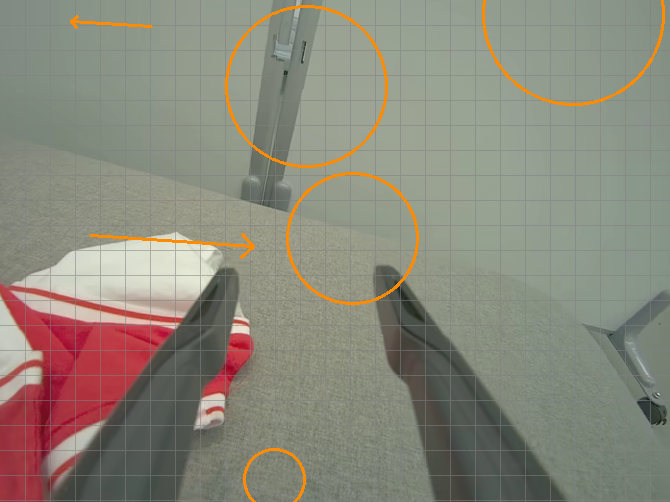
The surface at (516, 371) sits 30.4 cm from the camera.
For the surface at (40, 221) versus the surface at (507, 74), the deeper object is the surface at (507, 74).
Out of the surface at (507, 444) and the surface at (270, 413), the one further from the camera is the surface at (270, 413).
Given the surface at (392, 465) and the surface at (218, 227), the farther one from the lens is the surface at (218, 227).
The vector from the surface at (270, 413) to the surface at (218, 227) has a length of 18.8 cm.
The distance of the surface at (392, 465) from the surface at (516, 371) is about 15.6 cm.
